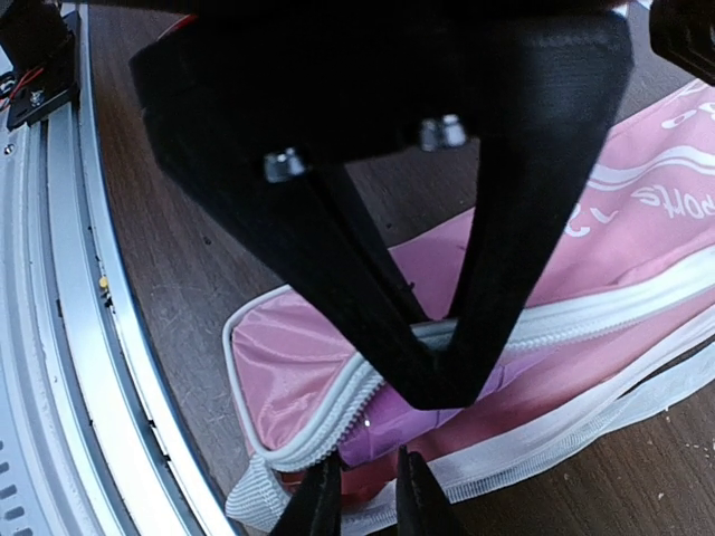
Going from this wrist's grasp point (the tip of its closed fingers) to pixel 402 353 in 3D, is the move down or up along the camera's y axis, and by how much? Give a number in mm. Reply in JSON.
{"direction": "up", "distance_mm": 38}

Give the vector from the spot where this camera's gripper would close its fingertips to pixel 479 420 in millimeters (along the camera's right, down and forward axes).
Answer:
(40, 0, 30)

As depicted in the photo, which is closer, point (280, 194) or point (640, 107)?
point (280, 194)

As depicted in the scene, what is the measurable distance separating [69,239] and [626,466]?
0.300m

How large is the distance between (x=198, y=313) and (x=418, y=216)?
10.9cm

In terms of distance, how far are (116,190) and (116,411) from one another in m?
0.120

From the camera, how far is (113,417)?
0.128 m

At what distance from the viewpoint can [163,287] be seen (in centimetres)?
15.6

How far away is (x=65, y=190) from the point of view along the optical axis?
6.96 inches

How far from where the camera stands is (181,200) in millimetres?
177

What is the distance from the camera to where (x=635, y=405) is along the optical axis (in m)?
0.135

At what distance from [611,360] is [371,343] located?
0.115 metres

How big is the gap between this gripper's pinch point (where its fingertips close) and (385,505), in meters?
0.038

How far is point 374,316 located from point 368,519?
0.312 ft

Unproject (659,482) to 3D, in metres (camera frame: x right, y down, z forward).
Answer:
(0.141, 0.103, 0.120)

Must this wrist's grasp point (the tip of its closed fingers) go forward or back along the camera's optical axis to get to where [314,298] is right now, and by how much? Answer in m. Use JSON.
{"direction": "back", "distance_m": 0.029}

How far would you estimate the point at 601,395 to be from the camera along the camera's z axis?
0.126 m

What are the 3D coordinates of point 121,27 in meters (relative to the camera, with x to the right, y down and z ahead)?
(-0.235, -0.232, 0.265)

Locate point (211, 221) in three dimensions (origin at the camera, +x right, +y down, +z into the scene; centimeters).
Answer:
(-7.3, -2.1, 17.2)

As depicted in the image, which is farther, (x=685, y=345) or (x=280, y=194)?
(x=685, y=345)

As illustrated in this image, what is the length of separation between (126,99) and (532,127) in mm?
275

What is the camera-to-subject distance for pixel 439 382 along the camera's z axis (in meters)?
0.075

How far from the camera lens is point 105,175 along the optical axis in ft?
0.604

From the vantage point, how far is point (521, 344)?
0.246 feet

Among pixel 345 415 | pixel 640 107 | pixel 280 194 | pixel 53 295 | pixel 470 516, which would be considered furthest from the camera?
pixel 640 107

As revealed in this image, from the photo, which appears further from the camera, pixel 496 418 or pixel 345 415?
pixel 496 418

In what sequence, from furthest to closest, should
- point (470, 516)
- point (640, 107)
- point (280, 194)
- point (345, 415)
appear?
1. point (640, 107)
2. point (470, 516)
3. point (345, 415)
4. point (280, 194)
